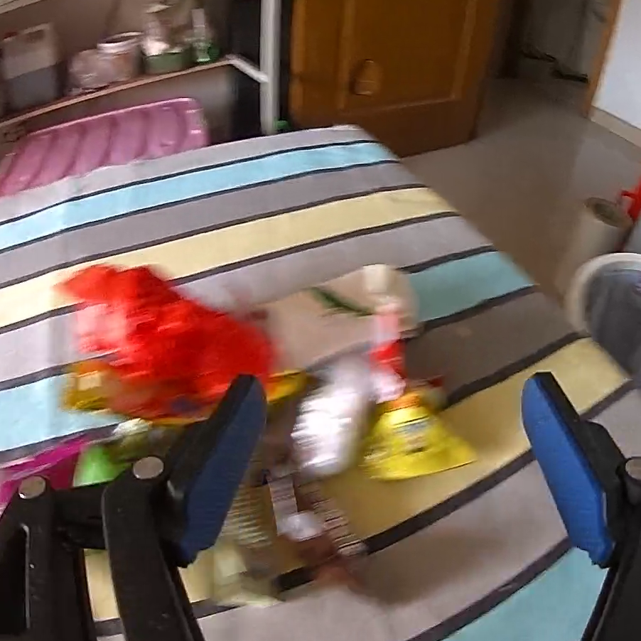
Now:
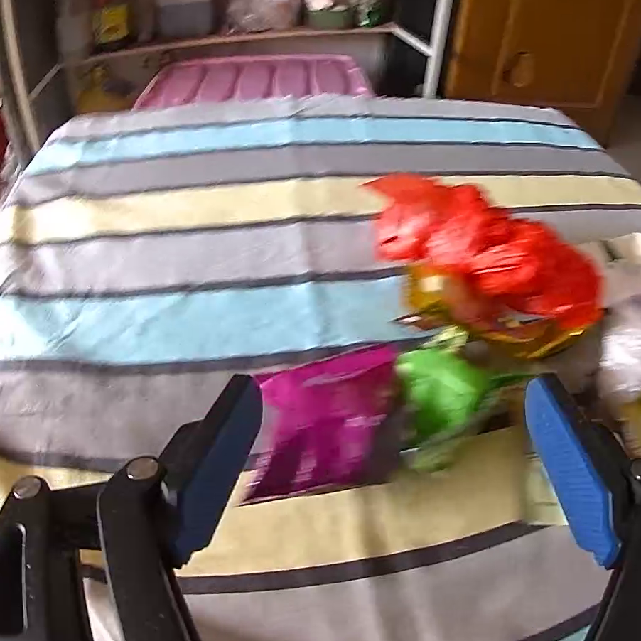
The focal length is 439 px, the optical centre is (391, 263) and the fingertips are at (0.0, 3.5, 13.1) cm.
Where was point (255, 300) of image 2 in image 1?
[11, 400]
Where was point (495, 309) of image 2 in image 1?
[165, 393]
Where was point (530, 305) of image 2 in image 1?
[196, 385]
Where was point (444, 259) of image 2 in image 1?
[113, 349]
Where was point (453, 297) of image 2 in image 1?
[112, 391]
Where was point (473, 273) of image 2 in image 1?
[124, 364]
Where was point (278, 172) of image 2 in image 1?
[44, 265]
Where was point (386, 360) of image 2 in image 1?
[74, 452]
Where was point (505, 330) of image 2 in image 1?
[177, 413]
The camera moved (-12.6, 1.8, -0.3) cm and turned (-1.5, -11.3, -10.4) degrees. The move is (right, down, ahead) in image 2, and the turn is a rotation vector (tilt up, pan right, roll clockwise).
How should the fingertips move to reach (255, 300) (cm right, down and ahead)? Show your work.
In image 1: (11, 400)
Lens distortion: too large to triangulate
Depth: about 22.5 cm
Right of the camera: about -7.2 cm
Down from the camera: about 2.0 cm
Offset = (right, down, depth) - fingertips = (-7.2, 2.0, 22.5) - (0.0, 3.5, 13.1) = (-7.2, -1.5, 9.4) cm
Between the fingers? no
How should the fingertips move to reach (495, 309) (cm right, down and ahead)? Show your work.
In image 1: (165, 393)
Lens distortion: too large to triangulate
Depth: about 18.9 cm
Right of the camera = (x - centre x) * depth / focal length = (495 - 391) * 18.9 / 439 = 4.5 cm
Down from the camera = (y - centre y) * depth / focal length = (309 - 263) * 18.9 / 439 = 2.0 cm
Offset = (right, down, depth) - fingertips = (4.5, 2.0, 18.9) - (0.0, 3.5, 13.1) = (4.5, -1.5, 5.8) cm
Between the fingers? no
